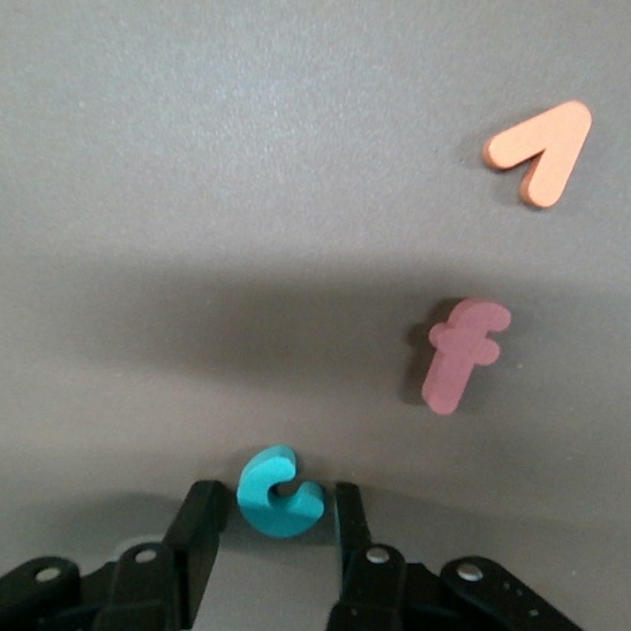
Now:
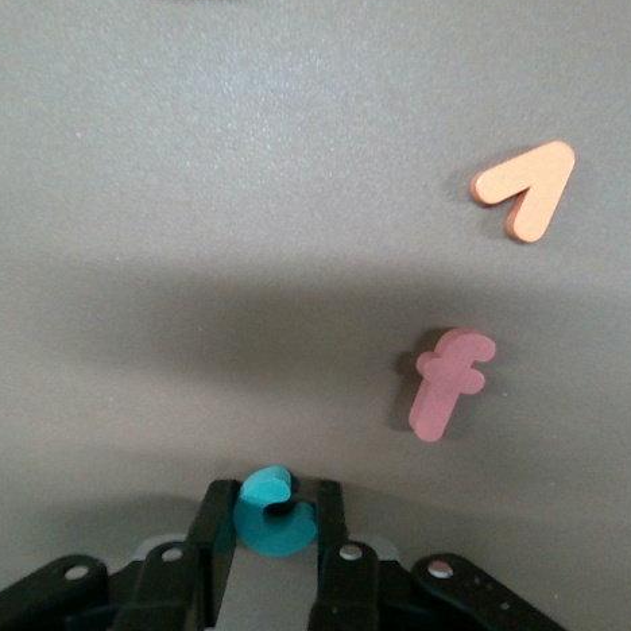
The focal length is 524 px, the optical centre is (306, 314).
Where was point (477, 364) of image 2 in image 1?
[492, 334]
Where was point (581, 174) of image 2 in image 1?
[598, 136]
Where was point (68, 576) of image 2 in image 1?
on the gripper
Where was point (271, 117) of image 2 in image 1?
[278, 83]
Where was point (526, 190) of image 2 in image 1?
[541, 154]
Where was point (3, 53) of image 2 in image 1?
[3, 21]
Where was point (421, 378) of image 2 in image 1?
[434, 349]
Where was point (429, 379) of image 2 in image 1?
[442, 350]
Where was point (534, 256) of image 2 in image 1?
[549, 223]
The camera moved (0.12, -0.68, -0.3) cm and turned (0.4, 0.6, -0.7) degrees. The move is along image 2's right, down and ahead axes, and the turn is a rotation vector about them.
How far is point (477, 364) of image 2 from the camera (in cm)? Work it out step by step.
In image 1: (492, 334)
Lens distortion: small
With the camera's turn undone = (492, 334) rotated by (-0.4, -0.6, 0.7) degrees = (486, 340)
Parallax in y = 340 - 364 = -24 px
Pixels from centre = 340 - 314 = 26 px
Depth = (focal length * move down - pixels from centre * move ahead) / parallax = (524 * (-0.68) - 26 * (-0.3)) / (-24) = (-356.32 - (-7.8)) / (-24) = -348.52 / (-24) = 14.5 cm
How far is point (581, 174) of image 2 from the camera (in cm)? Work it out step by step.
In image 1: (598, 136)
Lens distortion: small
With the camera's turn undone = (598, 136) rotated by (-0.4, -0.6, 0.7) degrees = (592, 145)
Parallax in y = 145 - 174 = -29 px
Pixels from centre = 145 - 314 = -169 px
Depth = (focal length * move down - pixels from centre * move ahead) / parallax = (524 * (-0.68) - (-169) * (-0.3)) / (-29) = (-356.32 - 50.7) / (-29) = -407.02 / (-29) = 14.0 cm
